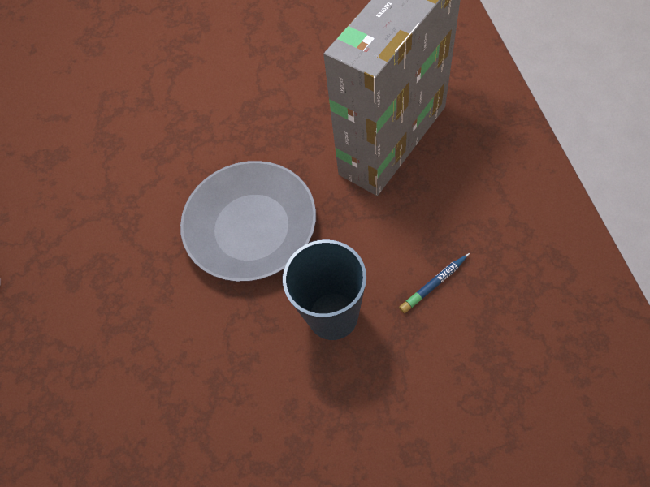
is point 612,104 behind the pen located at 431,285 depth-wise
Yes.
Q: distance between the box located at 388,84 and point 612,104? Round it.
Roughly 49 inches.
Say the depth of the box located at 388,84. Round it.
Roughly 22 inches.
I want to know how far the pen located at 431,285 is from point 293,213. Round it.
Roughly 7 inches.
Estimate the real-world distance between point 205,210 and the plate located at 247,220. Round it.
Roughly 2 inches.
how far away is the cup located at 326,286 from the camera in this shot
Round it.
Roughly 25 inches.
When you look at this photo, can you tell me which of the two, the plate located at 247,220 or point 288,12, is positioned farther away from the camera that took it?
Point 288,12.
